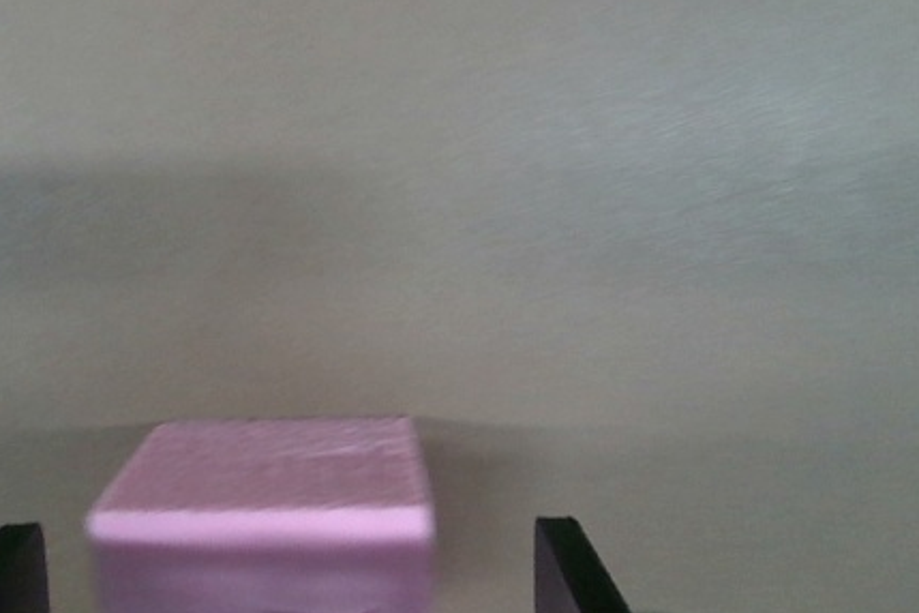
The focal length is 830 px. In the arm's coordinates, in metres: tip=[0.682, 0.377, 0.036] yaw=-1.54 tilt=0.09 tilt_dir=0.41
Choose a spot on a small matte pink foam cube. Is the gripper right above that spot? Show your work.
Small matte pink foam cube: at (262, 545)
Where the gripper would land: (291, 534)
Offset right in the picture ~ -0.004 m
Offset up in the picture ~ 0.007 m
Picture right, in the arm's axes = (cos(yaw), sin(yaw)) = (cos(-1.54), sin(-1.54)) = (0.031, -1.000)
Picture up, in the arm's axes = (-sin(yaw), cos(yaw)) = (1.000, 0.031)
Move = offset right * picture right + offset up * picture up = -0.004 * (0.031, -1.000) + 0.007 * (1.000, 0.031) = (0.007, 0.004) m
New position = tip + move = (0.682, 0.377) + (0.007, 0.004) = (0.689, 0.381) m
Distance to move = sqrt(0.007**2 + 0.004**2) = 0.008 m
Lined up (within 0.02 m)? 0.008 < 0.02, so yes
